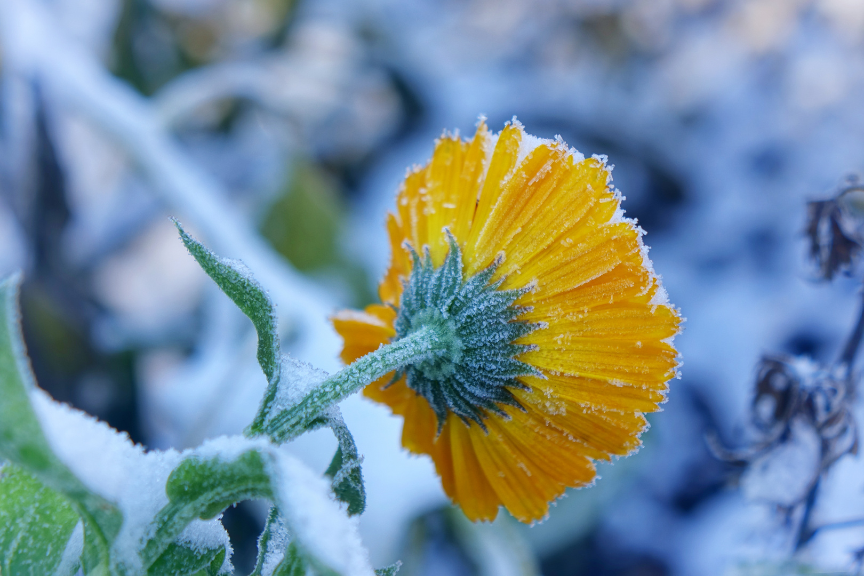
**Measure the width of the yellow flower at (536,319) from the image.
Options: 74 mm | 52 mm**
52 mm

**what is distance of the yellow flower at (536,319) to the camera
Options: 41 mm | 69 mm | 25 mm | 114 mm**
114 mm

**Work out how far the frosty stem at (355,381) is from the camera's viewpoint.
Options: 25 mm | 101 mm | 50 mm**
101 mm

